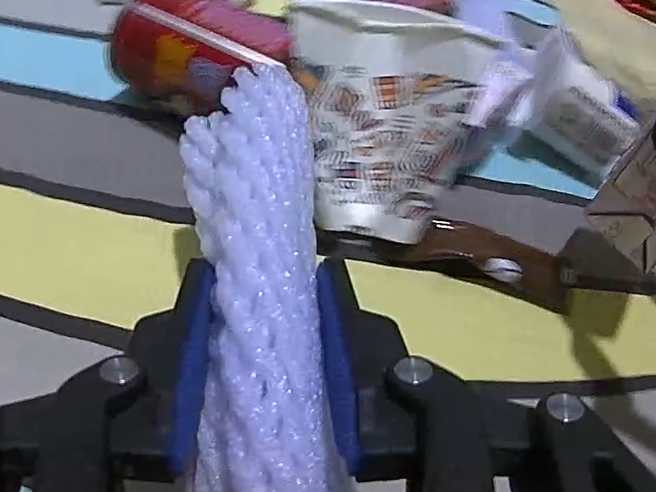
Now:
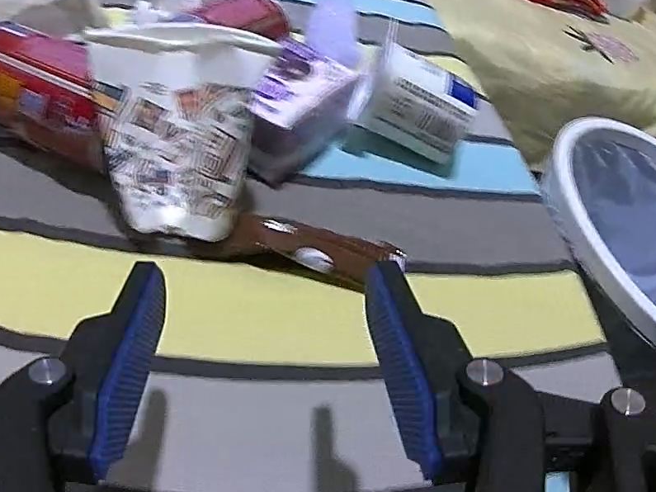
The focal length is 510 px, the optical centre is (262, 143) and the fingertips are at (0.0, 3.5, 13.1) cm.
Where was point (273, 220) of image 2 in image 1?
[448, 223]
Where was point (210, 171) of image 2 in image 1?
[418, 170]
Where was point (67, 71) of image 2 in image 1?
[253, 41]
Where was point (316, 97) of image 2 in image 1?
[499, 96]
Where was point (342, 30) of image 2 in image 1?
[499, 28]
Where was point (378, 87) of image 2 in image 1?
[552, 92]
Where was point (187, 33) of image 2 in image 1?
[389, 14]
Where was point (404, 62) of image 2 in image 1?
[573, 68]
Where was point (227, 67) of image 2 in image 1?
[451, 57]
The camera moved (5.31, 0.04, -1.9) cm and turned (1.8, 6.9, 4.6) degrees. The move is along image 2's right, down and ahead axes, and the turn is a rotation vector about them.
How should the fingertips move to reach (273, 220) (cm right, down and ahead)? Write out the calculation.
Same point in image 1: (448, 223)
Lens distortion: too large to triangulate
Depth by eye ≈ 21.2 cm
Right of the camera = (x - centre x) × depth / focal length = (273 - 262) × 21.2 / 510 = 0.5 cm
Down from the camera = (y - centre y) × depth / focal length = (220 - 143) × 21.2 / 510 = 3.2 cm
Offset = (right, down, depth) - fingertips = (0.5, 3.2, 21.2) - (0.0, 3.5, 13.1) = (0.5, -0.3, 8.1) cm
Between the fingers? no
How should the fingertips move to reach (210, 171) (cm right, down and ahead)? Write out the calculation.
Same point in image 1: (418, 170)
Lens distortion: small
Without the rotation = (418, 170) rotated by (-1.8, -6.9, -4.6) degrees = (355, 175)
Disparity in x = 355 - 210 = 145 px
Pixels from centre = 355 - 262 = 93 px
Depth = (focal length × move right - pixels from centre × move ahead) / disparity = (510 × 5.31 - 93 × (-1.9)) / 145 = (2708.1 - (-176.7)) / 145 = 2884.8 / 145 = 19.9 cm
Right of the camera = (x - centre x) × depth / focal length = (210 - 262) × 19.9 / 510 = -2.0 cm
Down from the camera = (y - centre y) × depth / focal length = (171 - 143) × 19.9 / 510 = 1.1 cm
Offset = (right, down, depth) - fingertips = (-2.0, 1.1, 19.9) - (0.0, 3.5, 13.1) = (-2.0, -2.4, 6.8) cm
Between the fingers? no
